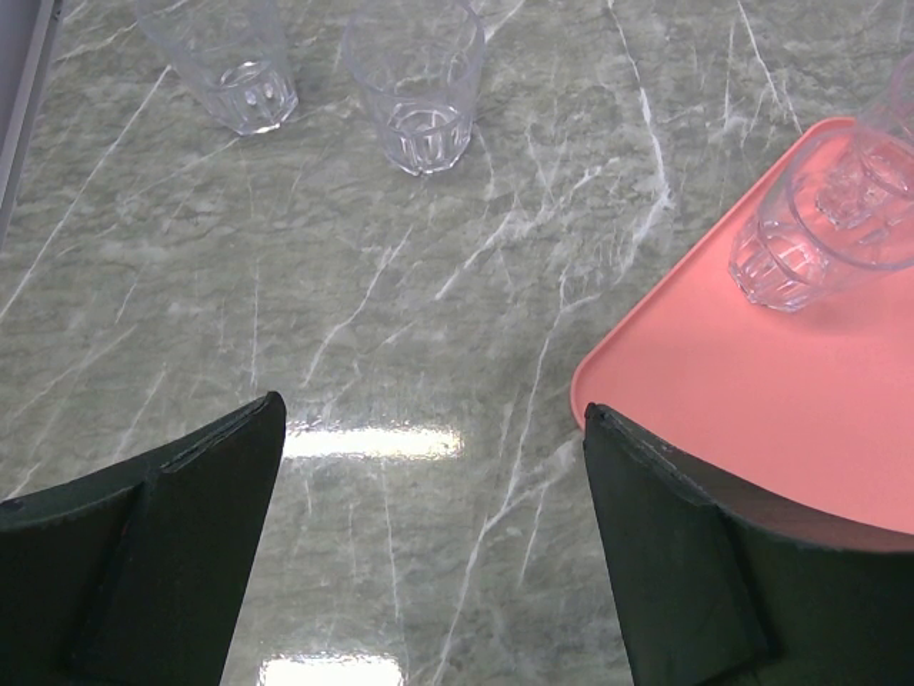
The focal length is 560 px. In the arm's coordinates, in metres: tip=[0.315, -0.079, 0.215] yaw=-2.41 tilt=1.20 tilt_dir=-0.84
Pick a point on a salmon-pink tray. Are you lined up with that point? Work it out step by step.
Salmon-pink tray: at (794, 403)
Where the gripper would land if lowered vertically: (445, 480)
Error right in the picture ≈ 0.219 m
Error up in the picture ≈ 0.048 m
Picture right, in the arm's axes = (cos(yaw), sin(yaw)) = (cos(-2.41), sin(-2.41)) = (-0.744, -0.668)
Picture up, in the arm's axes = (-sin(yaw), cos(yaw)) = (0.668, -0.744)
Move = error right × picture right + error up × picture up = 0.219 × (-0.744, -0.668) + 0.048 × (0.668, -0.744) = (-0.131, -0.182) m
New position = tip + move = (0.315, -0.079) + (-0.131, -0.182) = (0.184, -0.261) m
Distance to move = √((-0.131)² + (-0.182)²) = 0.224 m
Lined up (within 0.02 m)? 0.224 ≥ 0.02, so no
